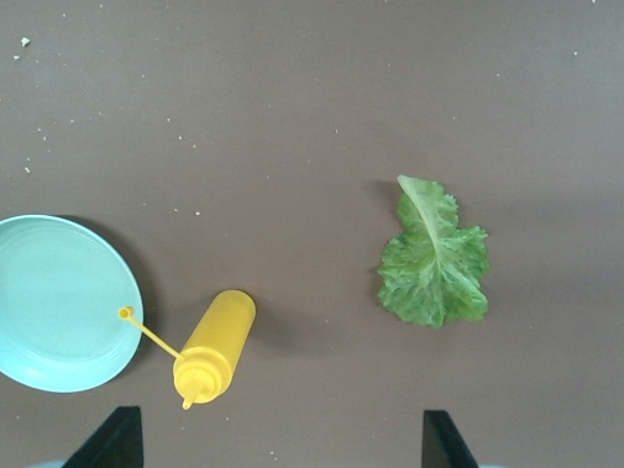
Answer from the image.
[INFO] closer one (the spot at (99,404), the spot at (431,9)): the spot at (431,9)
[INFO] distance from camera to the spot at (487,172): 47 cm
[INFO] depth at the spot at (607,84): 45 cm
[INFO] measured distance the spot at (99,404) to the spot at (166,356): 11 cm
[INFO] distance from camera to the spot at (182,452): 56 cm
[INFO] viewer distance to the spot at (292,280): 51 cm
